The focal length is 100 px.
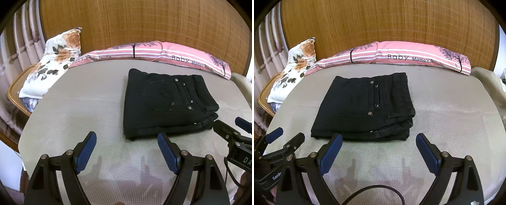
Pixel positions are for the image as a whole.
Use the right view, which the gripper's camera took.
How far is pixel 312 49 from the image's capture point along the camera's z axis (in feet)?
1.826

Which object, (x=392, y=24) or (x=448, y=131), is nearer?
(x=448, y=131)

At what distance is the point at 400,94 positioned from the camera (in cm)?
22.9

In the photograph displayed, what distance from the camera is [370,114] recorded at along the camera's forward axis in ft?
0.723

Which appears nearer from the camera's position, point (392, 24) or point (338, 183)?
point (338, 183)

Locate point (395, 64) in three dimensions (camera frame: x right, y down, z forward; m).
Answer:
(0.079, -0.205, 0.436)

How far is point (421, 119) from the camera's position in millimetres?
234

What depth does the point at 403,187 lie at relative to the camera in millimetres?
135

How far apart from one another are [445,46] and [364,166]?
0.728 metres

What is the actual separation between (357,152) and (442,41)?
2.313 feet

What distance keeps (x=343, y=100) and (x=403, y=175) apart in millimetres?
252

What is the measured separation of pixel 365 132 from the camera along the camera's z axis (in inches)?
7.86

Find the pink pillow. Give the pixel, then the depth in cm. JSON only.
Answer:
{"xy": [411, 55], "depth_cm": 38.2}

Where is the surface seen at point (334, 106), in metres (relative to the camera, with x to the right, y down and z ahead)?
(-0.134, 0.000, 0.265)

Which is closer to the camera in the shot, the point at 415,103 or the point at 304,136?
the point at 304,136

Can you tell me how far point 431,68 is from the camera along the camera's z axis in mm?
402

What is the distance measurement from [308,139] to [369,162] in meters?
0.197

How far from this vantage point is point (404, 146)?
195 millimetres
